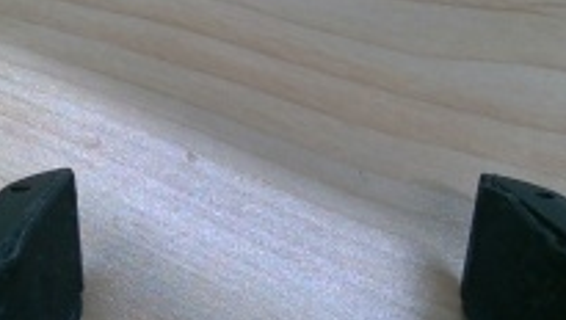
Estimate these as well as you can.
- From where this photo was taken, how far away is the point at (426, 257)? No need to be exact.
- Around 11 centimetres.
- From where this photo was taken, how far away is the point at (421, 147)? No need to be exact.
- Around 12 centimetres.
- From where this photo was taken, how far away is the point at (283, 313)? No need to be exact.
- Around 10 centimetres.
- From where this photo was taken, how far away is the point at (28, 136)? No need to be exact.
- Around 12 centimetres.
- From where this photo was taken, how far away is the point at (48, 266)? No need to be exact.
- Around 8 centimetres.
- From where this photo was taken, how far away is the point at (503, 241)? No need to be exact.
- Around 9 centimetres.
